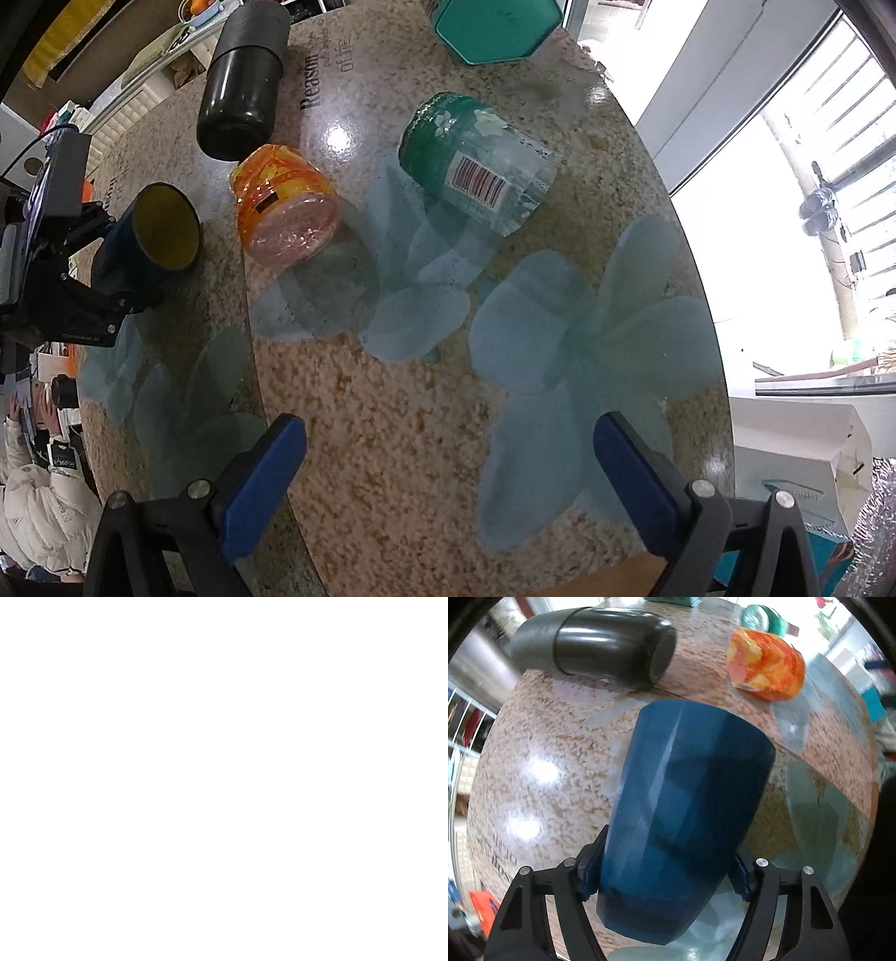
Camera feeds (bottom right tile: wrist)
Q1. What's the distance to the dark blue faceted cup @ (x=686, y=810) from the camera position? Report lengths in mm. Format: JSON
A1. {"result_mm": 63}

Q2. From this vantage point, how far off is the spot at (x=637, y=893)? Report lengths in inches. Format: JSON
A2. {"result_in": 2.7}

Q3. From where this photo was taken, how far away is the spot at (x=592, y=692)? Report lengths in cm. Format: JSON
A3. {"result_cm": 13.0}

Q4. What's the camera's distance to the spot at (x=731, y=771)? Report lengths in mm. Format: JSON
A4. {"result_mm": 61}

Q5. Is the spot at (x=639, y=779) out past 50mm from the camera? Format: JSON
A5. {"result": true}

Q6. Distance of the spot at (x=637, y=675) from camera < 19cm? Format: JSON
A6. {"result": true}

